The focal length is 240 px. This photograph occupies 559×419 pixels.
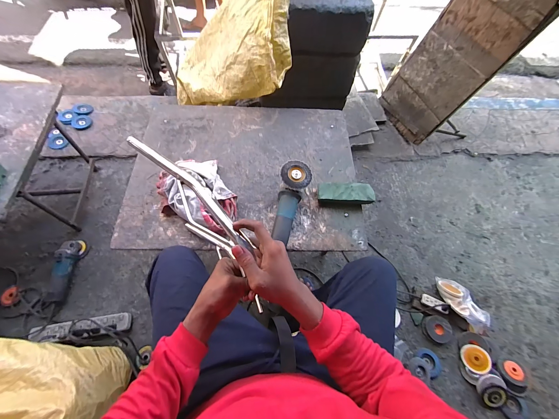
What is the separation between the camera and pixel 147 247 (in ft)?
2.26

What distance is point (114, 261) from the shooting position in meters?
1.06

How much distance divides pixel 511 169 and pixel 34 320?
2484 millimetres

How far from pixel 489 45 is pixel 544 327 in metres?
1.23

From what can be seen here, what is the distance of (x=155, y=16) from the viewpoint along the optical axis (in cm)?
130.8

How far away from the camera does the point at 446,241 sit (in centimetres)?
120.8

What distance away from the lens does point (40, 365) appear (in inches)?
28.75

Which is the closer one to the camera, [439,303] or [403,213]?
[439,303]

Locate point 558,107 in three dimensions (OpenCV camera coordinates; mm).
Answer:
(1891, -688, 1625)

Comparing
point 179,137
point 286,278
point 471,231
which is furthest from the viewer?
point 471,231

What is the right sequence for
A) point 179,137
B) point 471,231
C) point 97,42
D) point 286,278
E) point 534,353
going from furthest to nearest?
point 97,42 → point 471,231 → point 534,353 → point 179,137 → point 286,278

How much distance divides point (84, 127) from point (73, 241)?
73.4cm

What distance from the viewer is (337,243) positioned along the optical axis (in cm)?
72.4

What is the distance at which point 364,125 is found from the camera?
4.667ft

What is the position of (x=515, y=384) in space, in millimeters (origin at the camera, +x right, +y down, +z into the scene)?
(893, 662, 908)

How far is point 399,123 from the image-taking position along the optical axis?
147.4 cm

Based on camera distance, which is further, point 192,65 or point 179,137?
point 192,65

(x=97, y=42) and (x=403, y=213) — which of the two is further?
(x=97, y=42)

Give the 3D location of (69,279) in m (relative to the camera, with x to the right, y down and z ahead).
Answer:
(-0.876, 0.291, 1.001)

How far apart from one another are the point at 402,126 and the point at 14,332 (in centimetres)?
207.2

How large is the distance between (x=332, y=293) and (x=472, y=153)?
1.44m

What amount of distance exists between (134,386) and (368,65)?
91.40 inches

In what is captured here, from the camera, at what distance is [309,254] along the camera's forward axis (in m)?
1.14
